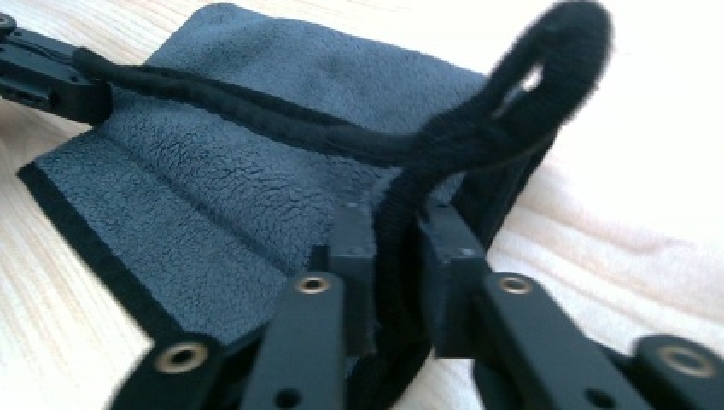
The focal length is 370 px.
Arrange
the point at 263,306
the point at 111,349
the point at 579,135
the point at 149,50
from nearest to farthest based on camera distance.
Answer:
the point at 263,306, the point at 111,349, the point at 579,135, the point at 149,50

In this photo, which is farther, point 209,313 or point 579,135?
point 579,135

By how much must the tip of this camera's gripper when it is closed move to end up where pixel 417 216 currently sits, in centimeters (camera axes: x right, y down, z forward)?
(0.5, -0.4, -1.9)

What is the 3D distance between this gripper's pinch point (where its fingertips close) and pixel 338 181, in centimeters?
2.2

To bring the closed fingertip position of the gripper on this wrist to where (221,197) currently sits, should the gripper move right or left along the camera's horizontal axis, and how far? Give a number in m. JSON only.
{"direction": "left", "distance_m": 0.059}

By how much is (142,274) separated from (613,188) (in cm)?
17.5

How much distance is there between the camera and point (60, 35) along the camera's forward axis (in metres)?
0.28

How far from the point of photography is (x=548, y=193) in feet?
0.47

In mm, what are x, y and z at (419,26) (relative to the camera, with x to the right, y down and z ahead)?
(34, -106, 220)

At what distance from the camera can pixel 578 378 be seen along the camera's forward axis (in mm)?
48

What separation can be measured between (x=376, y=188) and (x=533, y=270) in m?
0.06

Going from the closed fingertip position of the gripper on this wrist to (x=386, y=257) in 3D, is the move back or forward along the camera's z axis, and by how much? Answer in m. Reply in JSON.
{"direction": "back", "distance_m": 0.020}

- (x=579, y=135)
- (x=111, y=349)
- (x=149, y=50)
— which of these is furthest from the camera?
(x=149, y=50)

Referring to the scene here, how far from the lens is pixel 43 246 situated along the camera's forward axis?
0.524 feet

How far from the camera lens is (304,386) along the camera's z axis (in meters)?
0.05

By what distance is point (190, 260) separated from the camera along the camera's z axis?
4.94 inches

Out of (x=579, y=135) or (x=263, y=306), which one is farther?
(x=579, y=135)

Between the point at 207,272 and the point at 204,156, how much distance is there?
4.8 cm

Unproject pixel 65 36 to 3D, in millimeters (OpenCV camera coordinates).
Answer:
(-219, -124, 273)

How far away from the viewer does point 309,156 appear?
5.15 inches

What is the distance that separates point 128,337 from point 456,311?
0.374ft

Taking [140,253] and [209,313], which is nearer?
[209,313]

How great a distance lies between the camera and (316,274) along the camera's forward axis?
71 mm

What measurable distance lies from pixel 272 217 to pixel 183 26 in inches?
5.56

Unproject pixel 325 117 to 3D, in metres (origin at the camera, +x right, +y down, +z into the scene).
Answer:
(-0.013, -0.033, 0.139)

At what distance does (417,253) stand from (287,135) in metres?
0.07

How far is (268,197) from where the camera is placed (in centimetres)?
12.2
